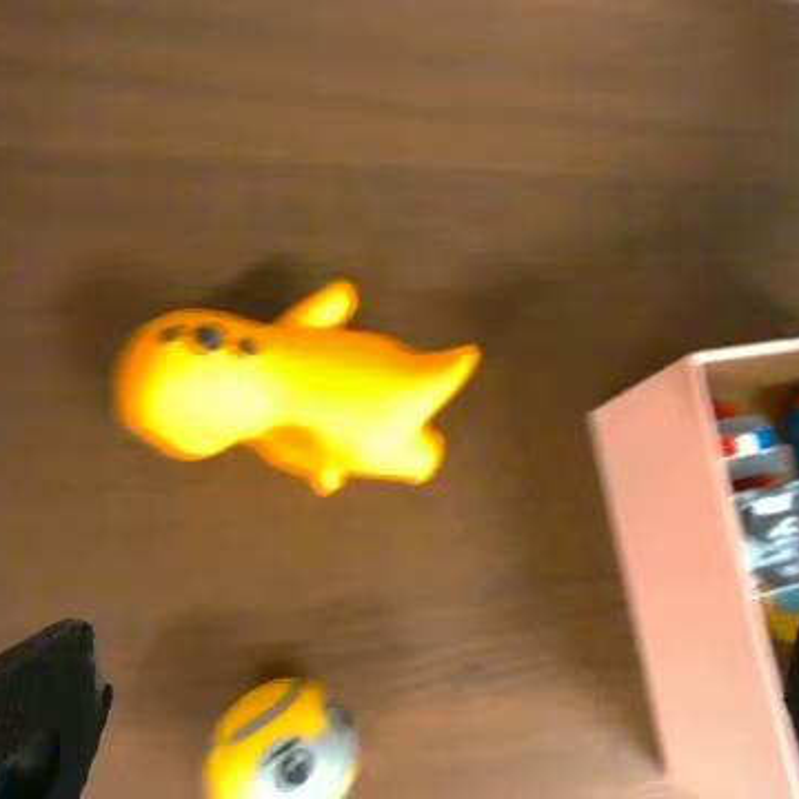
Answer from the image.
**Euclidean distance, fingertips → the orange toy near column 309, row 389 in millimetres?**
I'd put it at 215 millimeters.

**Quick check: fingertips to the small yellow ball toy near column 285, row 735, along the approach axis, how far in millimetres?**
That'd be 117 millimeters.

**Should you shift left or right to be lined up with the small yellow ball toy near column 285, row 735?**
Left!

**how about the small yellow ball toy near column 285, row 735, up or down from the tool axis in the gripper cam?**
Go down to aim at the small yellow ball toy near column 285, row 735.

